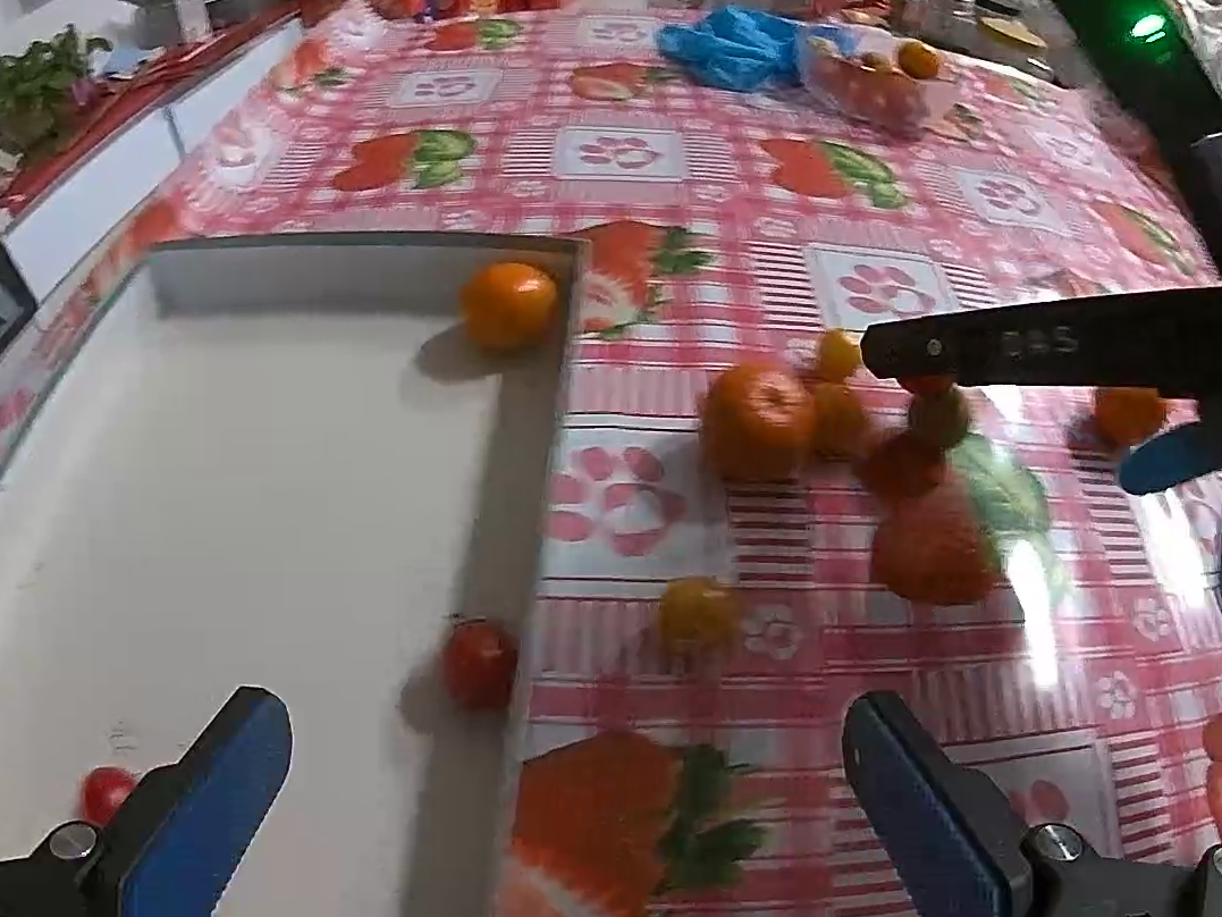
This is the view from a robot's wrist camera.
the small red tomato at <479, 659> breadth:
0.020 metres
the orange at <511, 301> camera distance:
0.250 metres
